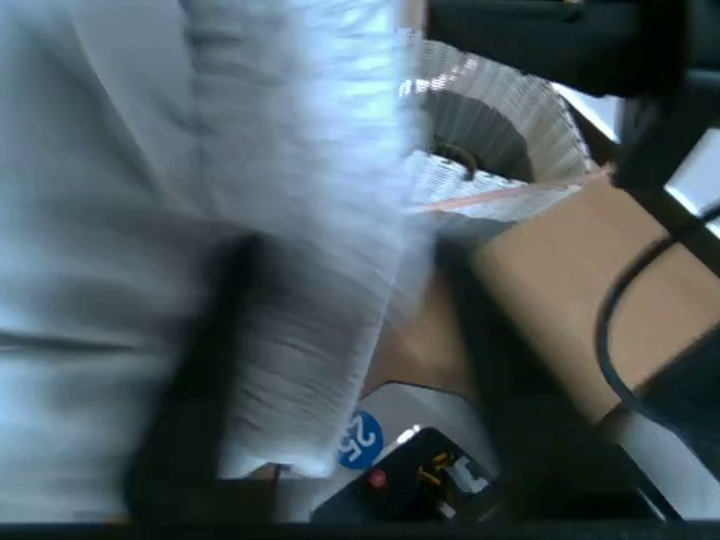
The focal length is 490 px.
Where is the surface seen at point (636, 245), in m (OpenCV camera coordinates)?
(0.758, -0.070, 1.432)

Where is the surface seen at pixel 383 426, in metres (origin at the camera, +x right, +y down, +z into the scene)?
(0.043, 0.313, 0.994)

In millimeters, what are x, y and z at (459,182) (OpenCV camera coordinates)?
(175, -159, 899)

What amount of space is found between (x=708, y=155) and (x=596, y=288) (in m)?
0.41

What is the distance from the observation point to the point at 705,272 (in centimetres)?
142.7

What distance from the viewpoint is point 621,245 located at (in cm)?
143.6

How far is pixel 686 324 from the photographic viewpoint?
4.456 feet

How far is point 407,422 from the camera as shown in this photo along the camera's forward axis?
1014 millimetres

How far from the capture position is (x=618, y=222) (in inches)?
57.63

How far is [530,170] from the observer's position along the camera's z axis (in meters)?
1.12

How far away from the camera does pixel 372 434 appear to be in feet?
3.22

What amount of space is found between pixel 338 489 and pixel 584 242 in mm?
969

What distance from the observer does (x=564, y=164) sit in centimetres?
101.6

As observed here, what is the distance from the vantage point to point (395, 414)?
102.1cm

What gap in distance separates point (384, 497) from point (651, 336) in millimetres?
847
